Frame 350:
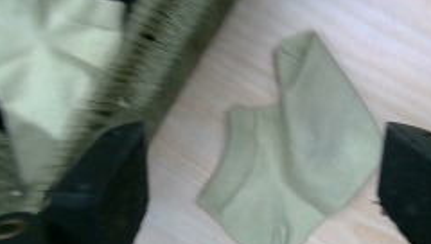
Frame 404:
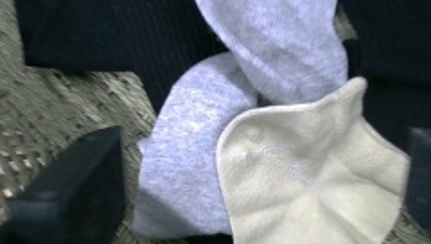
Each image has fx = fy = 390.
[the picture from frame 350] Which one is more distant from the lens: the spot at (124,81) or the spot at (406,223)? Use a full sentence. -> Between the spot at (124,81) and the spot at (406,223), the one lying at greater depth is the spot at (124,81).
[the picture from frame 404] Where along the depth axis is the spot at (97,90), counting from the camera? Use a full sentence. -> The spot at (97,90) lies at roughly 0.210 metres from the camera.
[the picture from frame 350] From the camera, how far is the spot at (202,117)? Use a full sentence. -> The range from the camera to the spot at (202,117) is 0.249 metres.
